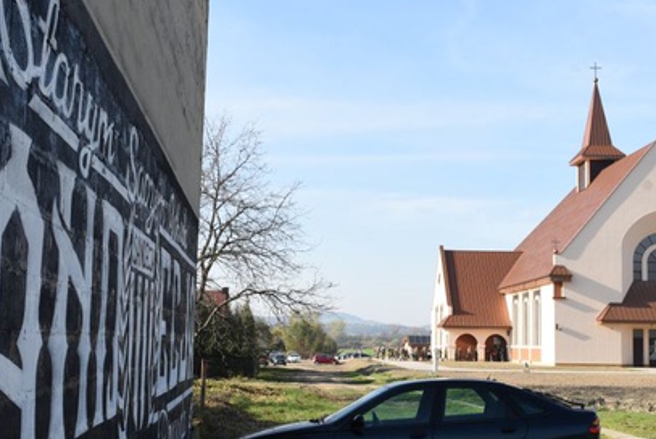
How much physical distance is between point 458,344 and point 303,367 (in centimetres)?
1232

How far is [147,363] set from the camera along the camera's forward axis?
765cm

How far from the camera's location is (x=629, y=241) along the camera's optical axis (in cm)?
5674

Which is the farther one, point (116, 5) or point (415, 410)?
point (415, 410)

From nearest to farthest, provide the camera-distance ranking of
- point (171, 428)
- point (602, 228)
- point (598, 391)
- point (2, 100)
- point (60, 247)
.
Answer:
1. point (2, 100)
2. point (60, 247)
3. point (171, 428)
4. point (598, 391)
5. point (602, 228)

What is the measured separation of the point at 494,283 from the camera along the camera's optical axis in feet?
224

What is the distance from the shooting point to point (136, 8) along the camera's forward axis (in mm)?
6988

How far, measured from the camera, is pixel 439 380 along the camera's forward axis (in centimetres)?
1055

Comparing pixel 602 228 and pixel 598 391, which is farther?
pixel 602 228

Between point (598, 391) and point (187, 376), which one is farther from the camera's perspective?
point (598, 391)

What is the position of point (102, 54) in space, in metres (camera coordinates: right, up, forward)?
(-1.41, 1.03, 5.39)

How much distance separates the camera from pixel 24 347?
3.67m

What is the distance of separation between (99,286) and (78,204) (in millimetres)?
750

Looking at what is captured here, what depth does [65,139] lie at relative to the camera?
439cm

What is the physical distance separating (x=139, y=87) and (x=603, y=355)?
51.6 meters

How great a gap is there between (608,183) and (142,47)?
56.6m

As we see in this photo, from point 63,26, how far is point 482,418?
707 centimetres

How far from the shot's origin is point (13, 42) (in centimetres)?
352

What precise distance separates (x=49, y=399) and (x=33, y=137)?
4.13 ft

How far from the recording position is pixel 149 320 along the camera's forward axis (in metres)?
7.76

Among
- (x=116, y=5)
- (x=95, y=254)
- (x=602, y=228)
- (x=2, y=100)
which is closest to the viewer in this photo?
(x=2, y=100)

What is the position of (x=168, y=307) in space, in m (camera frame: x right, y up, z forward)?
(-1.78, -0.98, 9.47)

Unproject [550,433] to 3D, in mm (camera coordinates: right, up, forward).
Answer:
(2536, -2439, 9689)
